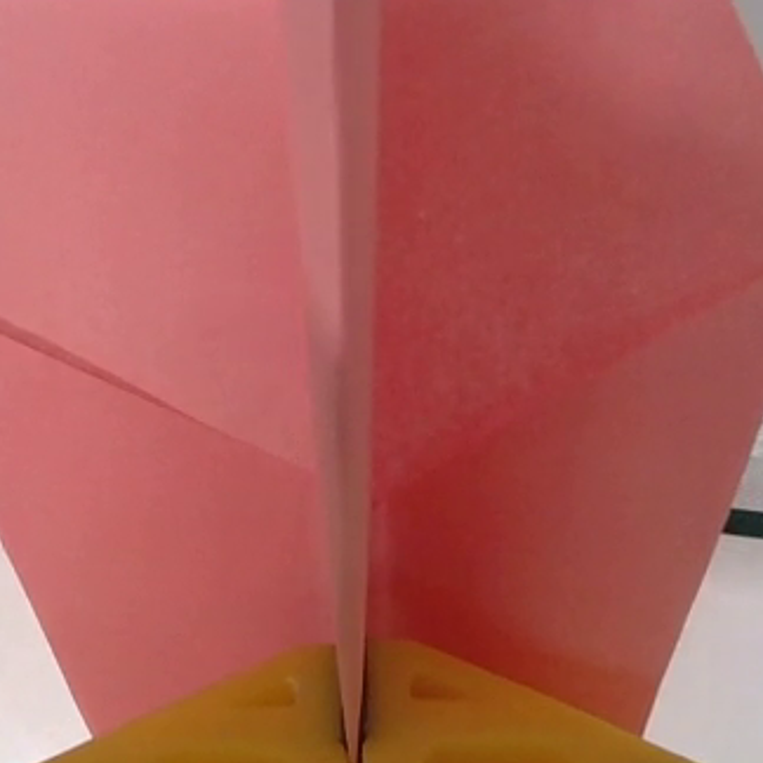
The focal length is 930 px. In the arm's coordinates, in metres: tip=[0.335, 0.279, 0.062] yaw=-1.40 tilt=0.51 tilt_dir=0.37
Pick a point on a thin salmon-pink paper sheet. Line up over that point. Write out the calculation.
Thin salmon-pink paper sheet: at (222, 288)
Where the gripper would land: (387, 586)
Error right in the image ≈ -0.015 m
Error up in the image ≈ 0.042 m
Image right, in the arm's axes = (cos(yaw), sin(yaw)) = (cos(-1.40), sin(-1.40)) = (0.170, -0.985)
Image up, in the arm's axes = (-sin(yaw), cos(yaw)) = (0.985, 0.170)
Move = error right · image right + error up · image up = -0.015 · (0.170, -0.985) + 0.042 · (0.985, 0.170) = (0.039, 0.022) m
New position = tip + move = (0.335, 0.279) + (0.039, 0.022) = (0.374, 0.301) m
Length of the move = √(0.039² + 0.022²) = 0.045 m
Already lined up (within 0.02 m)? 0.045 ≥ 0.02, so no
